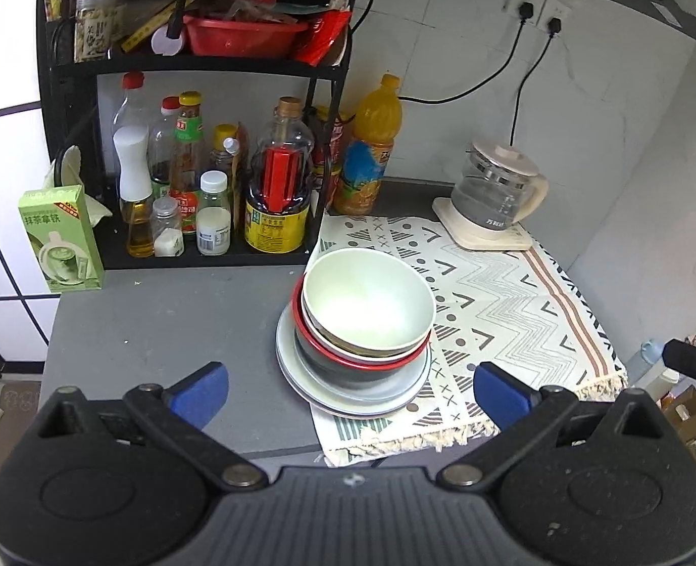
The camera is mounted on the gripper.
camera distance difference the point at (532, 233) vs the point at (539, 52) = 0.47 meters
nearest to cam (the point at (484, 147)|the point at (228, 91)) = the point at (228, 91)
the point at (479, 333) z distance from camera = 0.59 meters
Euclidean distance the point at (532, 233) to the point at (228, 91) = 0.98 meters
the point at (314, 213) distance to camera = 0.61 meters
estimated 3D distance, the point at (124, 67) to the point at (539, 52) = 0.78 meters
camera-to-point at (124, 67) distance = 0.35 meters
